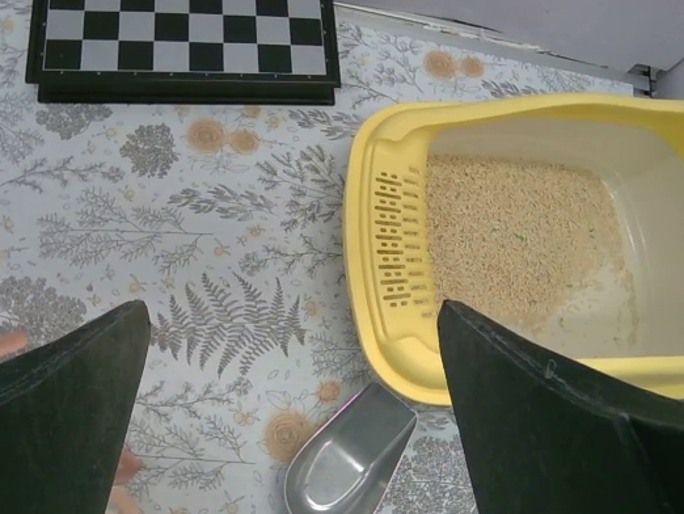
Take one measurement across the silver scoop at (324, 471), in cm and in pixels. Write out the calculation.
Real span ~ 8.4 cm
Edge pixels: (294, 456), (380, 499)
Apparent span = sqrt((380 - 294)**2 + (499 - 456)**2) = 96 px
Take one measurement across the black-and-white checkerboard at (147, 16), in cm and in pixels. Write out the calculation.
Real span ~ 28.6 cm
Edge pixels: (47, 12), (322, 25)
Apparent span = sqrt((322 - 47)**2 + (25 - 12)**2) = 275 px
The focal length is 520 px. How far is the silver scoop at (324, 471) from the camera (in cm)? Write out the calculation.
Depth = focal length * real span / apparent span = 520 * 8.4 / 96 = 45.5 cm
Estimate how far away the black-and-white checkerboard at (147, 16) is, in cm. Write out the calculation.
Depth = focal length * real span / apparent span = 520 * 28.6 / 275 = 54.1 cm
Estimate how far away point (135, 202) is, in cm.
51.8
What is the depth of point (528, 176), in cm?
57.0
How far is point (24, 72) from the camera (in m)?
0.542
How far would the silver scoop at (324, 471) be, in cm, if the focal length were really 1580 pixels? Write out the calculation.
Depth = focal length * real span / apparent span = 1580 * 8.4 / 96 = 138.2 cm
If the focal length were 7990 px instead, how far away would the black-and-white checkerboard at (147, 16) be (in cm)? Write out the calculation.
Depth = focal length * real span / apparent span = 7990 * 28.6 / 275 = 831.0 cm
